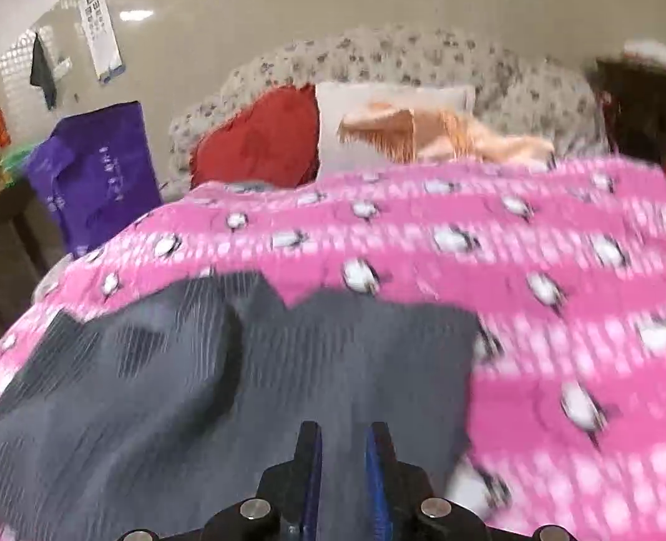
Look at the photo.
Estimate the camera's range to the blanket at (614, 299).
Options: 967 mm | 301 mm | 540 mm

301 mm

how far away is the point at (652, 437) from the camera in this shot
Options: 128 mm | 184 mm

184 mm

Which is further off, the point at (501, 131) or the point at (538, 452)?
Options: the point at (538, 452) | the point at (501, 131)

the point at (501, 131)

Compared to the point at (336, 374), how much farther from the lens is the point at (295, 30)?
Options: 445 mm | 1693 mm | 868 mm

868 mm

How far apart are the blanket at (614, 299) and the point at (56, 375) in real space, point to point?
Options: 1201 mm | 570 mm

570 mm

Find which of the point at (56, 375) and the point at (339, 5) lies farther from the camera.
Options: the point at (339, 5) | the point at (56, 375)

the point at (339, 5)

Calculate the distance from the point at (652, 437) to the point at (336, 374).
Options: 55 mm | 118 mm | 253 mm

253 mm

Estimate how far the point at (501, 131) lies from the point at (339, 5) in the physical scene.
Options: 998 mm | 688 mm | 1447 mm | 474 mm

688 mm

